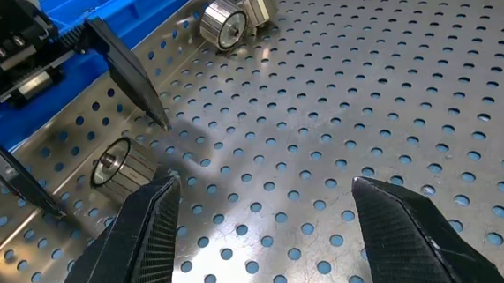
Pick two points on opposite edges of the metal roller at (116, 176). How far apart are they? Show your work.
Actual size ≈ 3.7 cm
Endpoints: (101, 192), (144, 148)
Size in pixels = √((144 − 101)² + (192 − 148)²) = 62 px
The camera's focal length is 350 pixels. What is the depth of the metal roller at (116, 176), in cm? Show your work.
Depth = focal length × actual size / size in pixels = 350 × 3.7 / 62 = 20.9 cm
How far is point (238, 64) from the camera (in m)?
0.284
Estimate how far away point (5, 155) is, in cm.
16.6
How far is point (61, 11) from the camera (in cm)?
33.4
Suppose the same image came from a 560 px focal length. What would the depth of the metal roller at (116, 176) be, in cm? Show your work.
Depth = focal length × actual size / size in pixels = 560 × 3.7 / 62 = 33.4 cm
